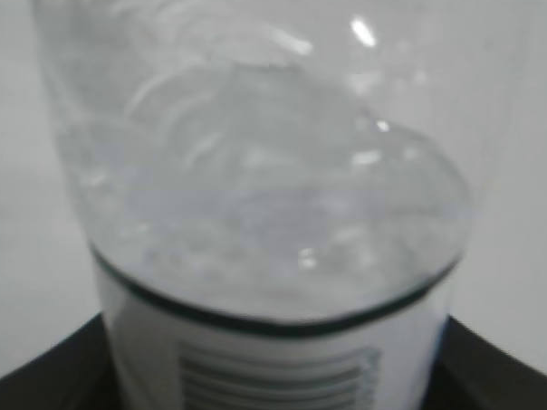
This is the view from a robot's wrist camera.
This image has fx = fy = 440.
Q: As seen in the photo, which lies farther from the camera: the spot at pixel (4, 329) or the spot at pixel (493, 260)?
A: spot at pixel (493, 260)
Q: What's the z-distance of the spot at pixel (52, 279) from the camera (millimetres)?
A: 366
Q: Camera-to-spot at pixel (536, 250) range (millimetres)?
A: 393
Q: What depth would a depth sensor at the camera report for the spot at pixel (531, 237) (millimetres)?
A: 396
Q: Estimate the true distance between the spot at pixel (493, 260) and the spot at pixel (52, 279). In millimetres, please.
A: 382
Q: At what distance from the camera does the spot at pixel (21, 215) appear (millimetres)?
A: 385
